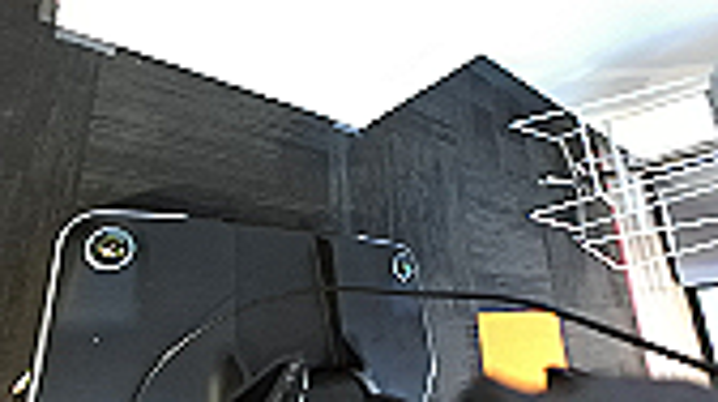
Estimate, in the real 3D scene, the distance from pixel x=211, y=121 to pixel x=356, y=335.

Somewhere around 60.9 cm.

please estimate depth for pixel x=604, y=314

It's about 213.1 cm away.

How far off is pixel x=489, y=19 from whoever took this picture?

Depth: 80.3 cm.

